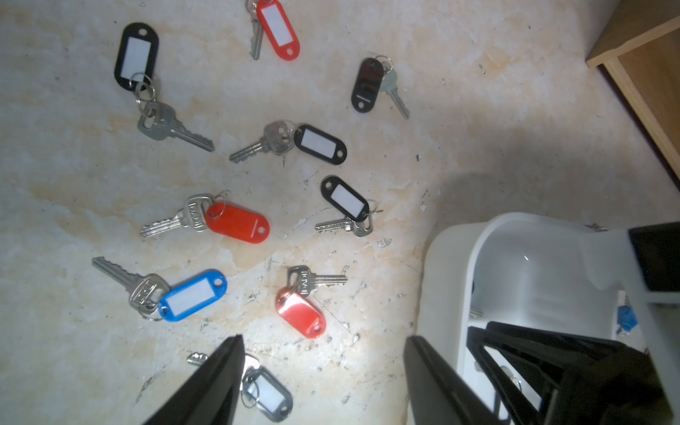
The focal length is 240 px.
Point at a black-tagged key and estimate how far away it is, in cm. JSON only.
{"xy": [315, 142], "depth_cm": 20.4}
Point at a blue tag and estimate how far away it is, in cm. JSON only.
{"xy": [204, 288], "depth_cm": 18.0}
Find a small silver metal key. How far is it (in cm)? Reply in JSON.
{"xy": [166, 127], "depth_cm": 17.7}
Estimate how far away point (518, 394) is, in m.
0.158
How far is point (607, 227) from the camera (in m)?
0.300
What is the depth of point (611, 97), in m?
0.310
